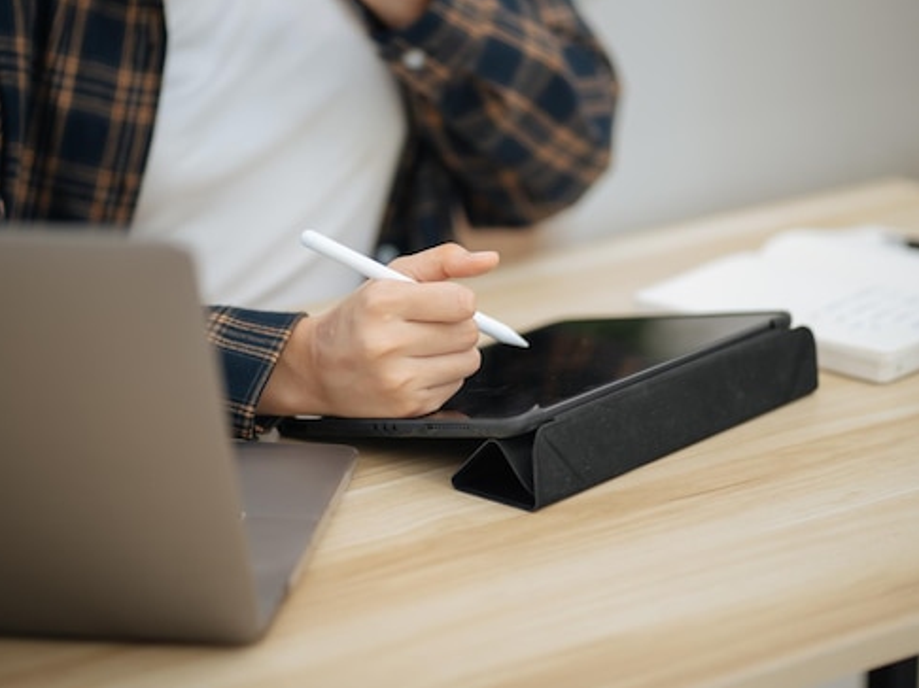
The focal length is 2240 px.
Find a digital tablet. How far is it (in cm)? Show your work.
Location: (556, 373)
Edge pixels: (284, 433), (783, 312)
Size in pixels = √((783 - 284)² + (433 - 312)²) = 513 px
True size ≈ 28.3 cm
Distance from the camera = focal length · true size / size in pixels = 2240 · 28.3 / 513 = 123.6 cm
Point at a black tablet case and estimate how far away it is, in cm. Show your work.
Location: (641, 422)
Edge pixels: (460, 490), (815, 354)
Size in pixels = √((815 - 460)² + (490 - 354)²) = 380 px
True size ≈ 20.3 cm
Distance from the camera = focal length · true size / size in pixels = 2240 · 20.3 / 380 = 119.7 cm
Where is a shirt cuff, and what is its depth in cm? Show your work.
Location: (248, 358)
Edge pixels: (241, 437), (252, 310)
Size in pixels = √((252 - 241)² + (437 - 310)²) = 127 px
True size ≈ 7.0 cm
Distance from the camera = focal length · true size / size in pixels = 2240 · 7.0 / 127 = 123.5 cm
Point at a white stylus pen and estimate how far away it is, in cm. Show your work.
Location: (392, 275)
Edge pixels: (301, 235), (528, 344)
Size in pixels = √((528 - 301)² + (344 - 235)²) = 252 px
True size ≈ 13.7 cm
Distance from the camera = focal length · true size / size in pixels = 2240 · 13.7 / 252 = 121.8 cm
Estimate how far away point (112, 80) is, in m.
1.510
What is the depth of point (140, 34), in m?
1.522
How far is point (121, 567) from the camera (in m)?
1.016
